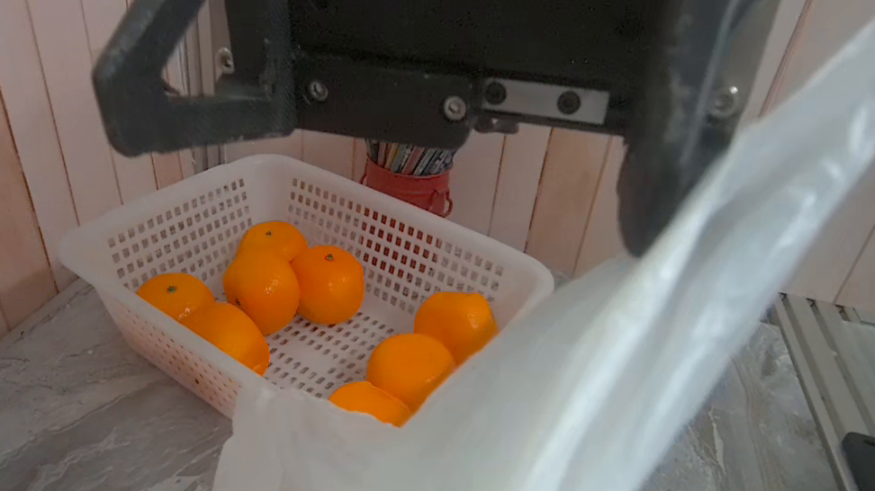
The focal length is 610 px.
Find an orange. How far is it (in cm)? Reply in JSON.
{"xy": [328, 271], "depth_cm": 55.8}
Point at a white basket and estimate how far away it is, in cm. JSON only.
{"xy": [178, 230], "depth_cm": 56.8}
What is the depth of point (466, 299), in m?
0.515
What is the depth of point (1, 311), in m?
0.567
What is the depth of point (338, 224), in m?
0.620
